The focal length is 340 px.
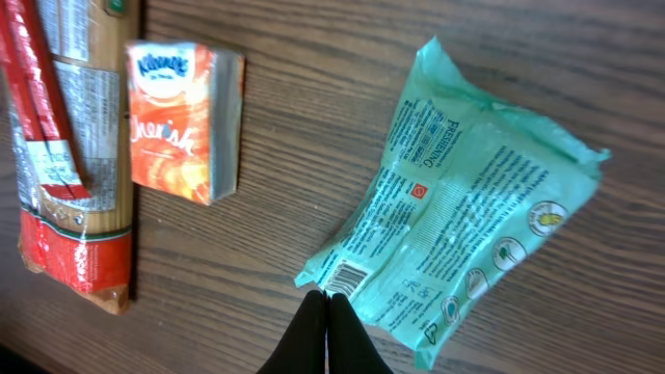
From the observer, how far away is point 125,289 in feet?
0.762

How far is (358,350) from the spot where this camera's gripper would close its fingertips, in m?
0.034

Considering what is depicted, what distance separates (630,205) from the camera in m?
0.130

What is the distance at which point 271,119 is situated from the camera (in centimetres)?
17.2

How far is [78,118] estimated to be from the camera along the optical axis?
17.6 centimetres

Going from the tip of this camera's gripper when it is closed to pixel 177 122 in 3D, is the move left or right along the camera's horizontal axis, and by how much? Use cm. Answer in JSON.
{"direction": "left", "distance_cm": 7.1}

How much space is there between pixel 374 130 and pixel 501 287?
93mm

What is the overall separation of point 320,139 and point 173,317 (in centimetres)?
17.3

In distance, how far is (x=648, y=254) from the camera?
0.132 m

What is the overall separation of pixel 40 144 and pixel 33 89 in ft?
0.095

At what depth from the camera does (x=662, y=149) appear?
0.122m

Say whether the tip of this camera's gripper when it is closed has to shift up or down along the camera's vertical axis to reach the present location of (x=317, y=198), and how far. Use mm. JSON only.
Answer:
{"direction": "up", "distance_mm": 28}

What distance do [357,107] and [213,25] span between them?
8.6 centimetres

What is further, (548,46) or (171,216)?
(171,216)

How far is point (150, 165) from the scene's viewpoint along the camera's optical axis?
17.0 cm

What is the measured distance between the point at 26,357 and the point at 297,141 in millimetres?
368

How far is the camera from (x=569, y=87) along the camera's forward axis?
0.127 meters

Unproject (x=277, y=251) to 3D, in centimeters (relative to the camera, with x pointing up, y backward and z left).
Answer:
(-3.8, -19.2, 2.9)

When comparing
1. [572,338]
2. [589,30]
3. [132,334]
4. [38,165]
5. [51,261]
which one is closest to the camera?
[589,30]

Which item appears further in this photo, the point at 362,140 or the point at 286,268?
the point at 286,268

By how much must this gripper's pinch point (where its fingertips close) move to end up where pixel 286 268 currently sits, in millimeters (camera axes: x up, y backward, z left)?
(-13, -98, 25)

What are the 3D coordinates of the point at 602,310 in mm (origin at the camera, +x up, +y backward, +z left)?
(-53, -143, -117)

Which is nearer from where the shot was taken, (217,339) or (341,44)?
(341,44)

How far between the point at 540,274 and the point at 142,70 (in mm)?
204

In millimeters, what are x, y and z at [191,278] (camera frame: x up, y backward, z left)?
(-61, -221, 91)

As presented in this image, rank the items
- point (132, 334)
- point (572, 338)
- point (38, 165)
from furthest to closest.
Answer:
point (132, 334) → point (38, 165) → point (572, 338)

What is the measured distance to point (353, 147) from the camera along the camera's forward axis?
161mm
